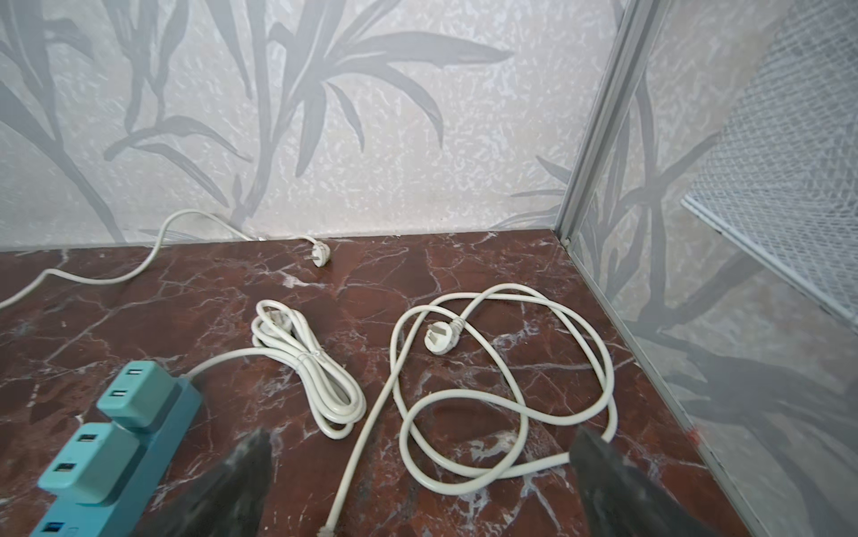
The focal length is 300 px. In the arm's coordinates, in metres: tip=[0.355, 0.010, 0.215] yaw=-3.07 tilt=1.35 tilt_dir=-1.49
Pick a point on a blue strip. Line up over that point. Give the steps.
Blue strip: at (177, 409)
Where the gripper would land: below the image
Error right in the image ≈ -0.234 m
Error up in the image ≈ 0.101 m
Image right, in the arm's axes = (cos(yaw), sin(yaw)) = (cos(-3.07), sin(-3.07)) = (-0.997, -0.072)
Image up, in the arm's axes = (-sin(yaw), cos(yaw)) = (0.072, -0.997)
Move = error right × image right + error up × image up = -0.234 × (-0.997, -0.072) + 0.101 × (0.072, -0.997) = (0.241, -0.084) m
New position = tip + move = (0.355, 0.010) + (0.241, -0.084) = (0.596, -0.074) m
Distance to move = √(0.241² + (-0.084)²) = 0.255 m
Lined up to begin with (within 0.02 m)? 0.255 ≥ 0.02, so no
